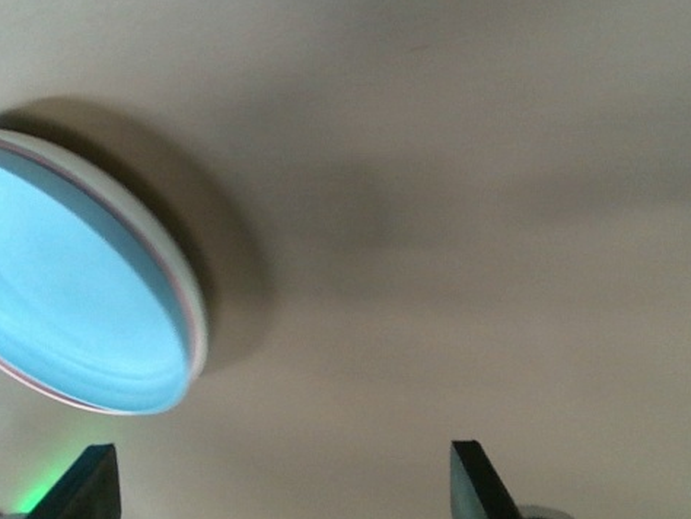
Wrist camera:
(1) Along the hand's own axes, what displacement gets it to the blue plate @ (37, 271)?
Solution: left: 0.169 m; up: 0.020 m; forward: 0.197 m
